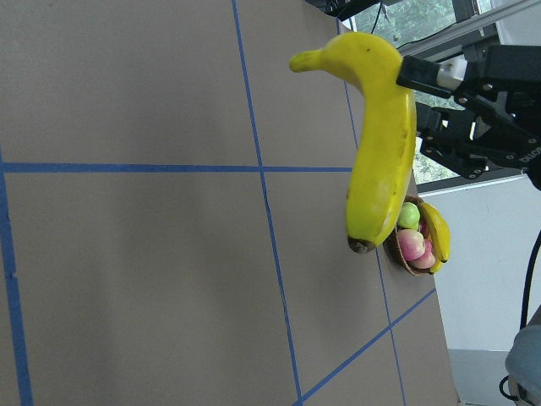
Relative to the camera, the spot at (404, 375) sits at a depth of 0.99 m.
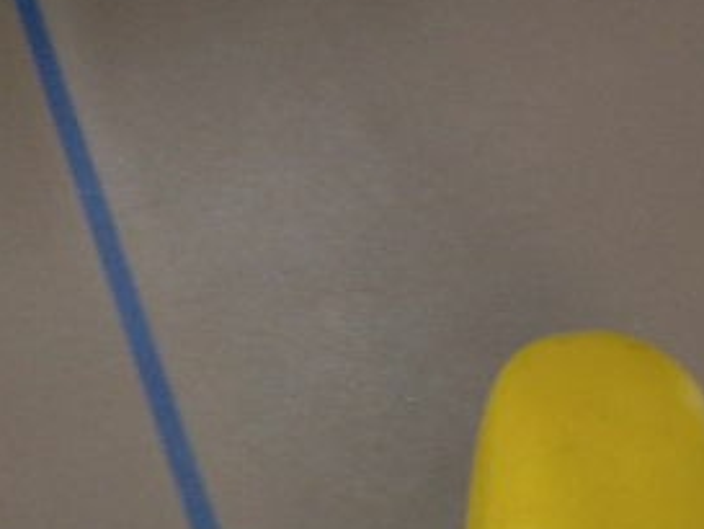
Relative to the camera, the spot at (292, 218) sits at a depth of 0.49 m.
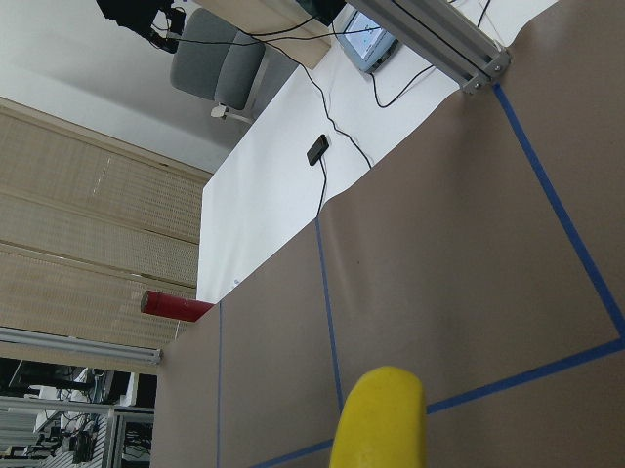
Relative to the camera, the spot at (522, 115) sits at a depth of 0.55 m.
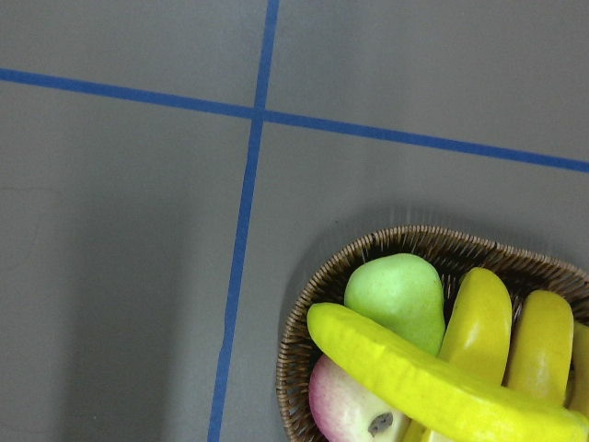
Relative to the camera, the spot at (71, 93) sits at a depth of 0.36 m.
